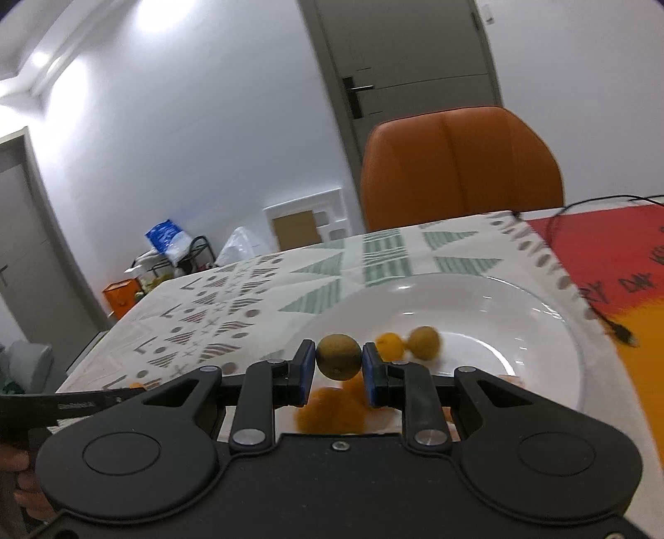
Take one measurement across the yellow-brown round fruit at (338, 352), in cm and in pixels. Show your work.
Actual size ≈ 2.0 cm
Edges: (338, 334), (338, 380)
Size in pixels = 380 - 334 = 46 px
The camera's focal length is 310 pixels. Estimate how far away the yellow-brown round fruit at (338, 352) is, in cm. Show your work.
Depth = focal length × actual size / size in pixels = 310 × 2.0 / 46 = 13.5 cm
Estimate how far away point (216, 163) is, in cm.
164.3
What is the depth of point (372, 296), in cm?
26.8
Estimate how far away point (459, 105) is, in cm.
134.3
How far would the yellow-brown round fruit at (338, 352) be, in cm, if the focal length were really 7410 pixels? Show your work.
Depth = focal length × actual size / size in pixels = 7410 × 2.0 / 46 = 322.2 cm
